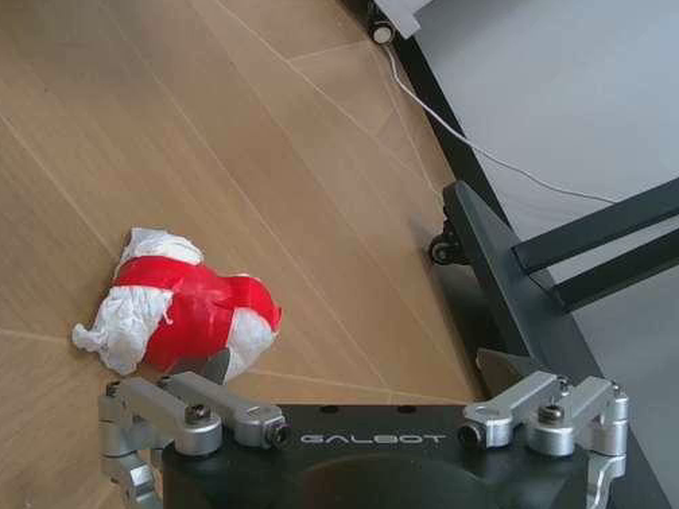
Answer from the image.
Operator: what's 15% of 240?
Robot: 15% of 240 is 36.
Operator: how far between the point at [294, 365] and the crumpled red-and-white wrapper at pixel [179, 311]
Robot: 13.9 centimetres
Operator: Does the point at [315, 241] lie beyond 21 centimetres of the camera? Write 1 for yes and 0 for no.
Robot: 1
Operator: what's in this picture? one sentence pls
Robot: A robot gripper's view of a wood-look floor, with a crumpled white bundle wrapped in red on the left and a dark wheeled frame and a white cable on the right.
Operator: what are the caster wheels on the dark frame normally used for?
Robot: Rolling the frame around easily
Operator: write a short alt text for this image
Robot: Wrist-camera view of a gripper above a wood-look floor with a crumpled bundle and a wheeled frame nearby.
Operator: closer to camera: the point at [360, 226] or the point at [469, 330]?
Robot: the point at [360, 226]
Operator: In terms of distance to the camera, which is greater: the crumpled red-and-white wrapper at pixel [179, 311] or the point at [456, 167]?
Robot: the point at [456, 167]
